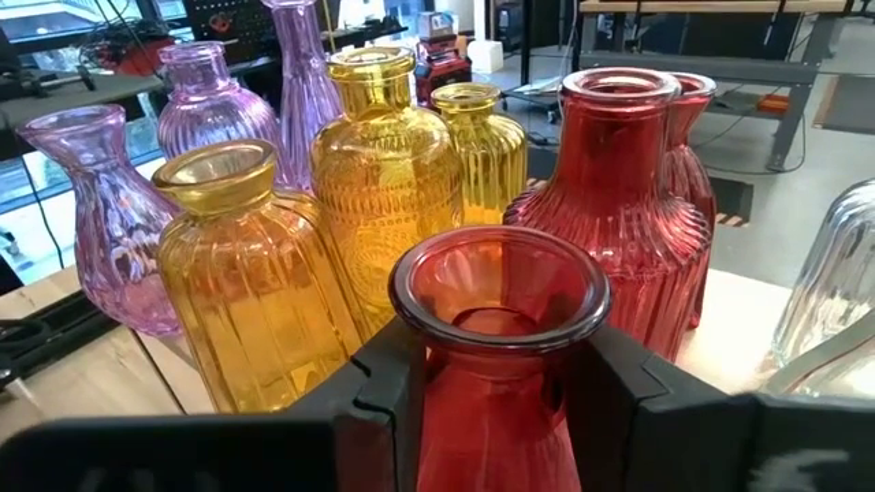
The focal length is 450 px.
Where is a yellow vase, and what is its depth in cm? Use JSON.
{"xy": [260, 293], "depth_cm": 13.4}
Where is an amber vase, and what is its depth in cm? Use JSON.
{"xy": [387, 164], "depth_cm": 16.7}
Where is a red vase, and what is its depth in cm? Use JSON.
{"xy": [499, 291], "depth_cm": 10.8}
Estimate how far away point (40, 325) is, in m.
0.45
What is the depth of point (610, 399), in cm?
7.1
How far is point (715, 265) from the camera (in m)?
1.82
